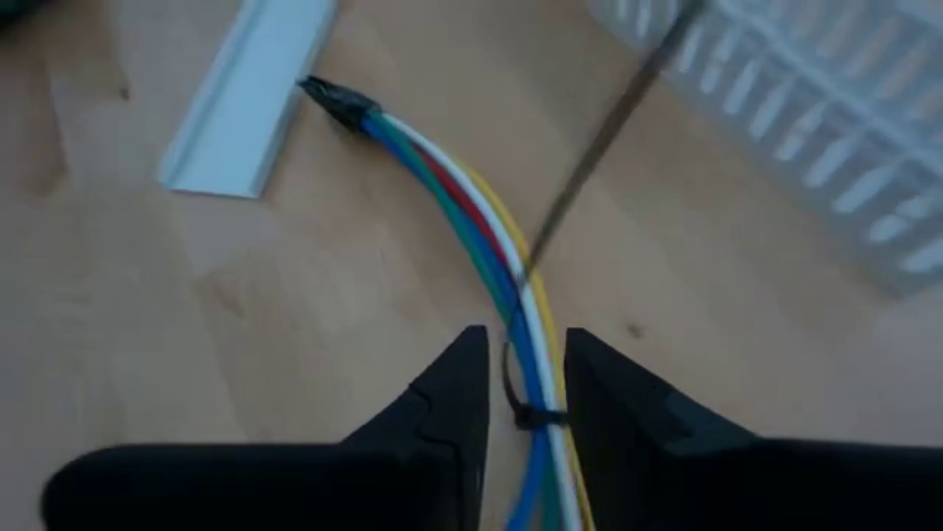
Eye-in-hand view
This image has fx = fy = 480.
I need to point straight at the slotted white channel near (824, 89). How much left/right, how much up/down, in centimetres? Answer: 11.2 cm to the right; 5.6 cm up
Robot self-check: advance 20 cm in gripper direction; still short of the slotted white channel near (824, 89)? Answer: no
